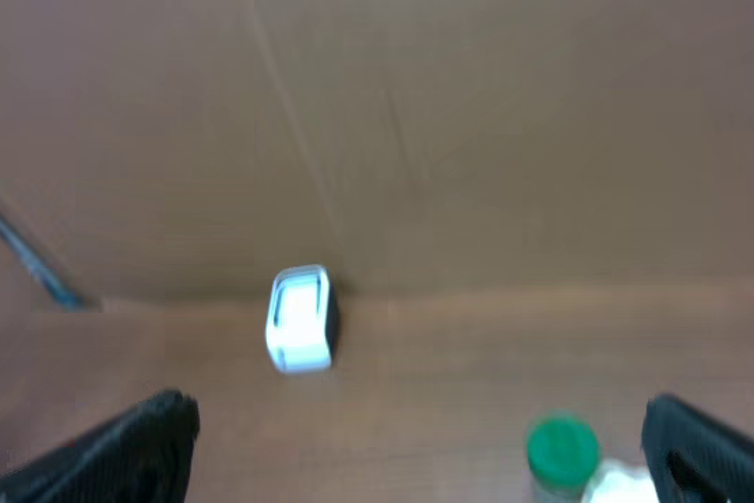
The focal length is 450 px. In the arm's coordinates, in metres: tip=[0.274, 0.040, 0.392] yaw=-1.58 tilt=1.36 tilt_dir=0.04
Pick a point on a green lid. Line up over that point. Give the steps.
Green lid: pixel (562, 450)
Where the gripper would land: below the image
Offset right in the image ≈ 0.054 m
Offset up in the image ≈ 0.166 m
Image right, in the arm's axes = (cos(yaw), sin(yaw)) = (cos(-1.58), sin(-1.58)) = (-0.009, -1.000)
Image up, in the arm's axes = (-sin(yaw), cos(yaw)) = (1.000, -0.009)
Move = offset right × image right + offset up × image up = 0.054 × (-0.009, -1.000) + 0.166 × (1.000, -0.009) = (0.166, -0.055) m
New position = tip + move = (0.274, 0.040) + (0.166, -0.055) = (0.440, -0.015) m
Distance to move = √(0.166² + (-0.055)²) = 0.175 m
Lined up before moving (within 0.02 m)? 0.175 ≥ 0.02, so no
